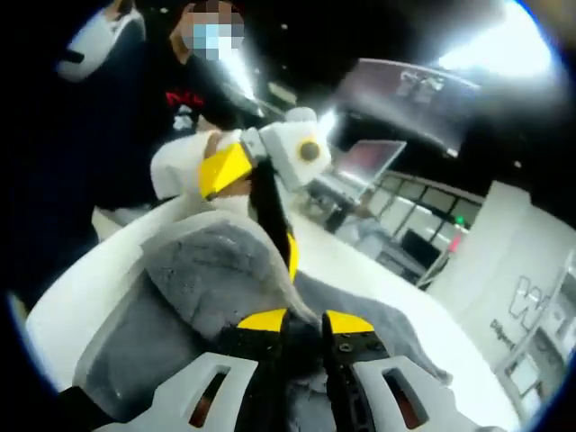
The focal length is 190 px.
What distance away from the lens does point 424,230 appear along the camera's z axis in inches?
128.88

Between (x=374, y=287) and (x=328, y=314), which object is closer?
(x=328, y=314)

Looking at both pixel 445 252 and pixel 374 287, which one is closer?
pixel 374 287

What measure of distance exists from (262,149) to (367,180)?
1.404 ft

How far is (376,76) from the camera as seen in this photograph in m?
0.579

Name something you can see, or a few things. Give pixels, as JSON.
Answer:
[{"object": "towel", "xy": [216, 269]}]

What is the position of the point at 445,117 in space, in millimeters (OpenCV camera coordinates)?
(458, -337, 402)

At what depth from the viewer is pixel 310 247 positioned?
14.95 inches

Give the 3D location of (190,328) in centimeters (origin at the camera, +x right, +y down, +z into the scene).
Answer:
(-6.6, 6.2, 8.8)

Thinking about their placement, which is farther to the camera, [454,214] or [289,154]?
[454,214]

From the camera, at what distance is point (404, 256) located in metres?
2.104

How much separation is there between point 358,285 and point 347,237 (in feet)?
7.238

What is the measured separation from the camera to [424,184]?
3665mm

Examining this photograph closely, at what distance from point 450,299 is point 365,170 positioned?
2408 mm

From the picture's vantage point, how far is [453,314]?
64.86 inches

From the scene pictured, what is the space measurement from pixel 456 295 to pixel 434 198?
2330 millimetres

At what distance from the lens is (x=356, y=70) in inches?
25.67

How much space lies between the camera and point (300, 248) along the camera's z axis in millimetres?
344
